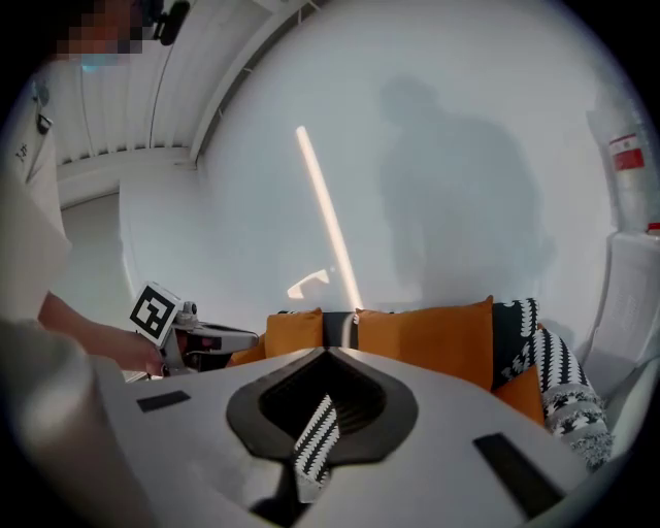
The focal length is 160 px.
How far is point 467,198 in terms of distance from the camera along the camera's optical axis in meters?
0.395

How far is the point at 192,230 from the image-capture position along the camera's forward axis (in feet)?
4.439

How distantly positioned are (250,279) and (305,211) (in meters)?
0.917

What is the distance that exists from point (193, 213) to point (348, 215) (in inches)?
71.06

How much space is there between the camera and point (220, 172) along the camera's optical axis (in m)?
1.222

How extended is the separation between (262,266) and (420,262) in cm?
107.4

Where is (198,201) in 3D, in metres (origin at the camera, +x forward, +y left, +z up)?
(1.414, 1.536, 0.797)

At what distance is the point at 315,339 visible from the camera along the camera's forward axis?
30.95 inches

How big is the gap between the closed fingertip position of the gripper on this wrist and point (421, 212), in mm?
580

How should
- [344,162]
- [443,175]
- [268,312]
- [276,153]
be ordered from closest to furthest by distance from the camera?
[443,175]
[344,162]
[276,153]
[268,312]

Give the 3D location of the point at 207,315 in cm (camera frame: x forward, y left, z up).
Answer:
(136.2, 128.8, -47.5)

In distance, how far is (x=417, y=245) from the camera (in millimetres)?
546

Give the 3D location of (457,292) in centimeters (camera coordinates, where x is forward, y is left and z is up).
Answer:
(50.0, -48.8, -8.6)

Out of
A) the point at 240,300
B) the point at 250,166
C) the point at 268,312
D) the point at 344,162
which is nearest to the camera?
the point at 344,162

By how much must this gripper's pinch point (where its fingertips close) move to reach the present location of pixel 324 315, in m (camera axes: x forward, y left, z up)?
(0.815, 0.029, -0.221)

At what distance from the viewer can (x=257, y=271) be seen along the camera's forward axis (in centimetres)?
123.6

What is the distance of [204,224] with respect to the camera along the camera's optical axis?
146.3cm

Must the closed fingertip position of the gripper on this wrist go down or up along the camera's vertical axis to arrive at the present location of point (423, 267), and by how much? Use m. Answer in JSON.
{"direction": "up", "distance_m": 0.062}

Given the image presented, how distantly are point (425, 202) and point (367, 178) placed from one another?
244mm

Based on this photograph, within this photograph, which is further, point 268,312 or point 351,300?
point 268,312

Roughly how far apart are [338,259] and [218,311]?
4.994ft

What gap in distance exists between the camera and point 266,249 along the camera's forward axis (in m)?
1.075

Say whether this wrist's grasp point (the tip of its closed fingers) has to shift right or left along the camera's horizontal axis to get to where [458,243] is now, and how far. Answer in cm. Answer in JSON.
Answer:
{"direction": "right", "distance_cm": 46.0}

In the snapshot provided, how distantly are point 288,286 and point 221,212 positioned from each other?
1133mm

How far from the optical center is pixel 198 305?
1309mm

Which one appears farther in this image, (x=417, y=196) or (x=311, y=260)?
(x=311, y=260)

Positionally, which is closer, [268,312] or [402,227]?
[402,227]
